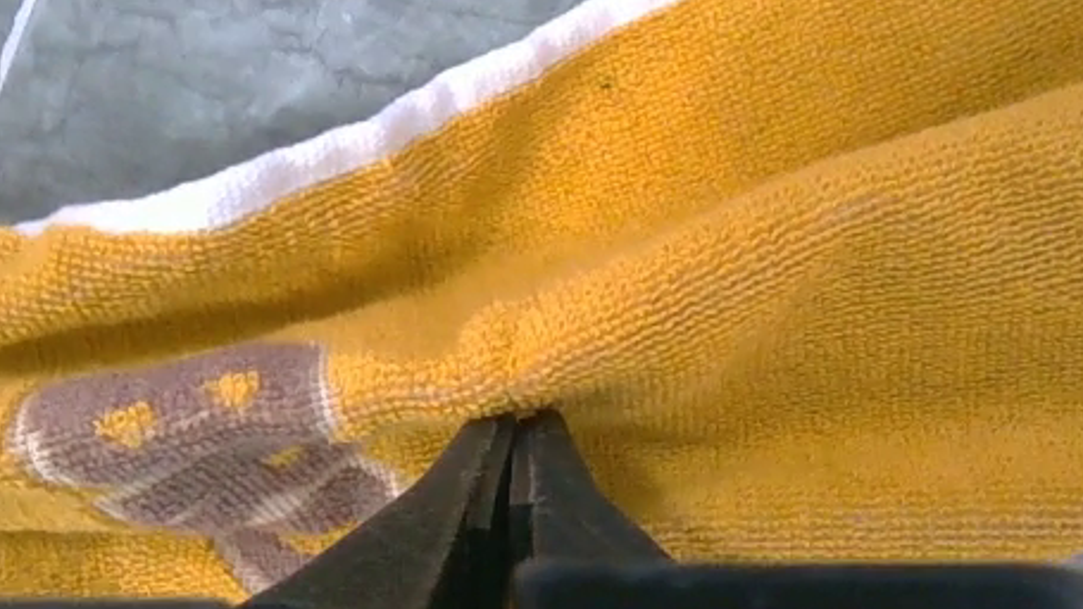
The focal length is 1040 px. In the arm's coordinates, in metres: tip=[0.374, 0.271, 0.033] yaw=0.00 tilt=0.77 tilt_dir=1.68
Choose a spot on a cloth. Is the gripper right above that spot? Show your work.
Cloth: pixel (981, 227)
Where the gripper would land: (538, 403)
Gap right in the picture ~ 0.062 m
Gap up in the picture ~ 0.031 m
Picture right, in the arm's axes = (cos(yaw), sin(yaw)) = (cos(0.00), sin(0.00)) = (1.000, 0.000)
Picture up, in the arm's axes = (-sin(yaw), cos(yaw)) = (0.000, 1.000)
Move = gap right * picture right + gap up * picture up = 0.062 * (1.000, 0.000) + 0.031 * (0.000, 1.000) = (0.062, 0.031) m
Target = tip + move = (0.374, 0.271) + (0.062, 0.031) = (0.436, 0.302) m
Length of the move = sqrt(0.062**2 + 0.031**2) = 0.069 m
Lined up (within 0.02 m)? 0.069 >= 0.02, so no
